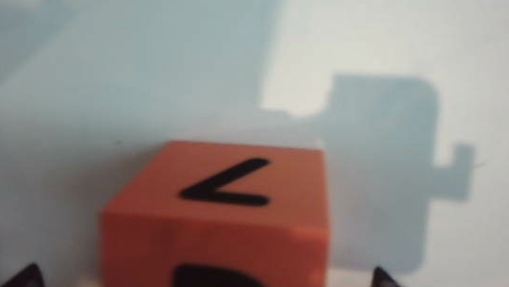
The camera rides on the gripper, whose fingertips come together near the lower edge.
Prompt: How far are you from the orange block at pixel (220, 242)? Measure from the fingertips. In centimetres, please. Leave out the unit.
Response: 1.2

